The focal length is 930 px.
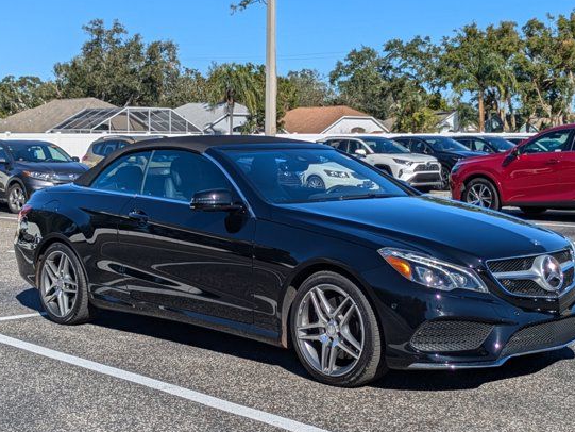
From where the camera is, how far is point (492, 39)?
231 ft

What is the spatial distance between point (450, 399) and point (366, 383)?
51 cm

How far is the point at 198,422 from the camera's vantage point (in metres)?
4.98

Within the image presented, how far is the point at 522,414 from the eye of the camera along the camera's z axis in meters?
5.03

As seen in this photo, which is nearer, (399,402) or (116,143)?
(399,402)

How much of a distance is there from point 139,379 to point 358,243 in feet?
5.42

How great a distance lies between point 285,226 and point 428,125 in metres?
58.5

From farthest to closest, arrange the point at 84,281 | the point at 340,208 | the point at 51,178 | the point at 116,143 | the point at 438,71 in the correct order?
the point at 438,71 > the point at 116,143 > the point at 51,178 > the point at 84,281 > the point at 340,208

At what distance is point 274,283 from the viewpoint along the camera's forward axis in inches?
230

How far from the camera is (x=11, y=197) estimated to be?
1933 cm

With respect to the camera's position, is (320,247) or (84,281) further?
(84,281)

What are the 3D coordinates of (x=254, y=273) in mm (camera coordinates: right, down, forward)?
(-210, 369, 5947)

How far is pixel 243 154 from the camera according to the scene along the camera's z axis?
6648 millimetres

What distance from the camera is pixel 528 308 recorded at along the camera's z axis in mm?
5325

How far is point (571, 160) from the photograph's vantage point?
15344 mm

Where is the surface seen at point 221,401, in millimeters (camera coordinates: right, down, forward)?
(-378, 1063, 5355)

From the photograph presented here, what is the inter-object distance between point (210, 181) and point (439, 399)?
2.25 m

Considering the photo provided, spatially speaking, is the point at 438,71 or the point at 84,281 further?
the point at 438,71

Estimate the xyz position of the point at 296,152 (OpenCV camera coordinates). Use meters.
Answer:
(0.06, -0.47, 6.91)

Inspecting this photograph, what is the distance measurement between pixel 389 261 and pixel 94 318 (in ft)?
10.5

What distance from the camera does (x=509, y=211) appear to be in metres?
19.1

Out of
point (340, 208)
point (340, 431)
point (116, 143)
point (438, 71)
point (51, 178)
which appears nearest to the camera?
point (340, 431)

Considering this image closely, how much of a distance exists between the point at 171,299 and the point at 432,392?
2.02 metres
